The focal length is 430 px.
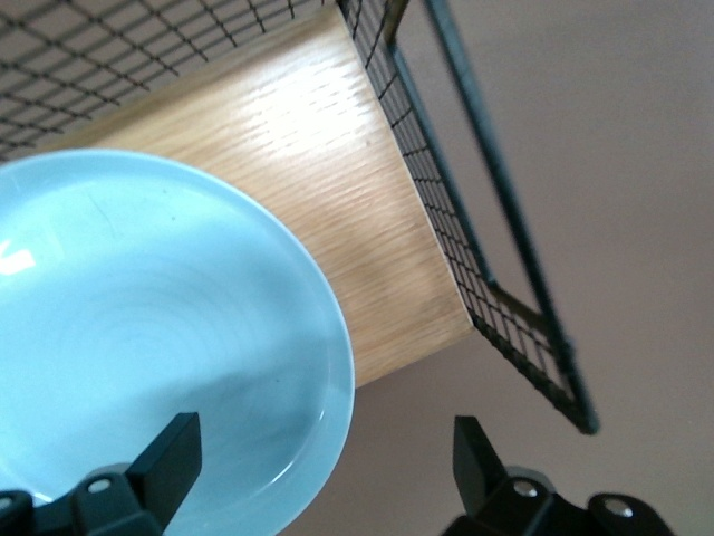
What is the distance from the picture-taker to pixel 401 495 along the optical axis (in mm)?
400

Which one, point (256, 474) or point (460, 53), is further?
point (256, 474)

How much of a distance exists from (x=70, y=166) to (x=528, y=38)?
1.044 ft

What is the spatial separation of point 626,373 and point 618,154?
19.5 centimetres

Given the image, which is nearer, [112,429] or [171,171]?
[171,171]

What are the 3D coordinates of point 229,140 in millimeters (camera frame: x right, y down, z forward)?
(-54, -53, 177)

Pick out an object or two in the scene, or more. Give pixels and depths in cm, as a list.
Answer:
- plate [145, 334]: 19.1 cm

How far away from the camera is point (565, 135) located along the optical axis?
34.1 centimetres

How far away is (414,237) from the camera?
19.0cm

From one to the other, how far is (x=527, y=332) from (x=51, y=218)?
184 millimetres

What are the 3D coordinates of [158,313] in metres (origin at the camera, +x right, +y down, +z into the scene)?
(-0.088, 0.019, 0.189)

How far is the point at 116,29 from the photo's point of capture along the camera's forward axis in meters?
0.306

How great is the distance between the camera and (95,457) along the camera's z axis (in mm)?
198

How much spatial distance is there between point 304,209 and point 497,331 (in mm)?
97

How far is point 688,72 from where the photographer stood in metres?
0.337

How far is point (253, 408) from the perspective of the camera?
19.9cm

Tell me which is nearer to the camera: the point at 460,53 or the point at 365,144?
the point at 460,53

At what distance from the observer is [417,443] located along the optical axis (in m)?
0.390
